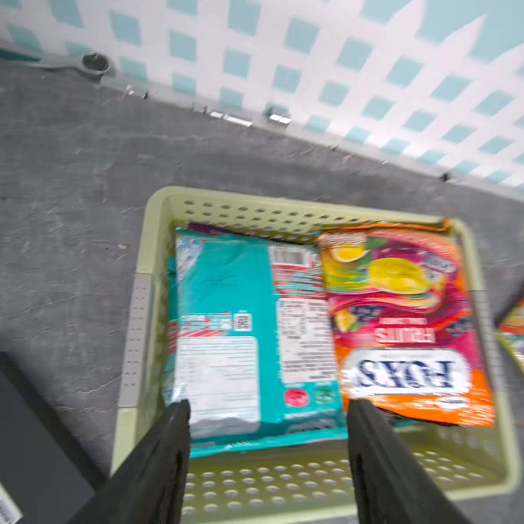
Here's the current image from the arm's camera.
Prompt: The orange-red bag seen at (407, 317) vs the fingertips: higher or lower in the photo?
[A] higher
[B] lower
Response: A

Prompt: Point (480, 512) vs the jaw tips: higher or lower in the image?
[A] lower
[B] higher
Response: A

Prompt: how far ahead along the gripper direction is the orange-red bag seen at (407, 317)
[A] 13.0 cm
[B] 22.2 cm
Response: A

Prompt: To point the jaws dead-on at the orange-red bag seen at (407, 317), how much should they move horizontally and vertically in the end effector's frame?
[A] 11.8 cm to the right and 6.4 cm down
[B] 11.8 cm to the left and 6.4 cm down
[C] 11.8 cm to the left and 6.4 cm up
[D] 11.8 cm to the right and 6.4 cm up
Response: A

